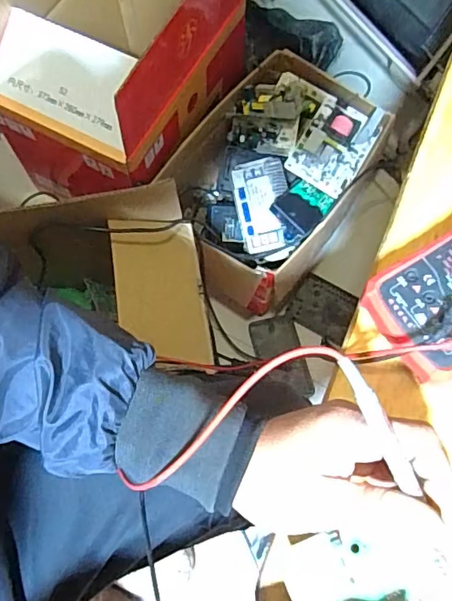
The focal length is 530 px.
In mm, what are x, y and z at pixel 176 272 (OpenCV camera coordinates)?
(-66, -38, 678)

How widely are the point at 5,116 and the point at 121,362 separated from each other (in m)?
0.665

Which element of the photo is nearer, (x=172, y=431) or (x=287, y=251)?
(x=172, y=431)

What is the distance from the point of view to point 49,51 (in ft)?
2.529

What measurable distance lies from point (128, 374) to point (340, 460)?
135 millimetres

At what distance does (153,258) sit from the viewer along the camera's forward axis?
26.56 inches

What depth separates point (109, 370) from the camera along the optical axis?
0.324m

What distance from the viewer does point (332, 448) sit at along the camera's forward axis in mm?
299

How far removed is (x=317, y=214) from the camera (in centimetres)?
83.9

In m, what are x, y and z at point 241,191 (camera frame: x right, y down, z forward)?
(0.024, -0.184, 0.878)

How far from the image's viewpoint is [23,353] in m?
0.326

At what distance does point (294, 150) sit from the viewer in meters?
0.863

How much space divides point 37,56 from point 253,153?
1.210 feet

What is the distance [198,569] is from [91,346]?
0.609 metres

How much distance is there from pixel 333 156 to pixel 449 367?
576 millimetres

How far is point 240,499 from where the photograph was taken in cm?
31.9

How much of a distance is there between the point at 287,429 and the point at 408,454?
67 mm

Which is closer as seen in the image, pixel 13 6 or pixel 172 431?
pixel 172 431

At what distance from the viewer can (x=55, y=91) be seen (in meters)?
0.777

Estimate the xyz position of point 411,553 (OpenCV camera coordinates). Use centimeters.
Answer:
(10.9, 15.0, 32.1)
